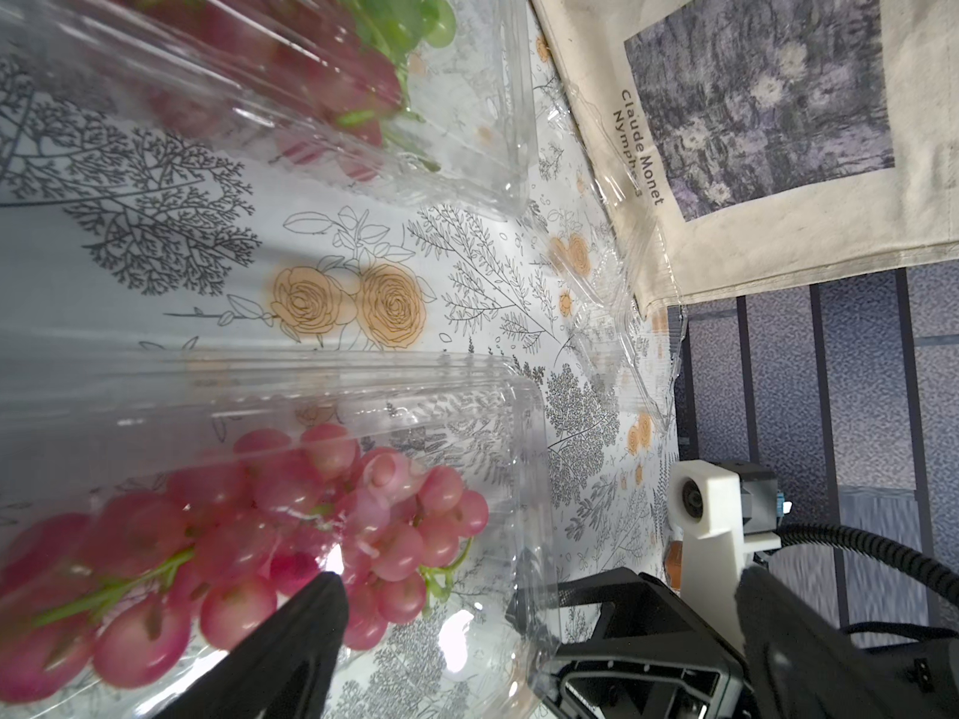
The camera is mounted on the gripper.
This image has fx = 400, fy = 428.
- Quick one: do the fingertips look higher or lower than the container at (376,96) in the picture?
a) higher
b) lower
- b
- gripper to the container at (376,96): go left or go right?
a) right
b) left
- b
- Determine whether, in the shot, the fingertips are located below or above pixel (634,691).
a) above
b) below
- a
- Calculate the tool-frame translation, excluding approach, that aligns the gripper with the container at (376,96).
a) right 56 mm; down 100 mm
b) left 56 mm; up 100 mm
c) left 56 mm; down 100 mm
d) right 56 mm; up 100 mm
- b
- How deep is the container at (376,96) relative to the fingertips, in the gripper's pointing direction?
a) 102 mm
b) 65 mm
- a
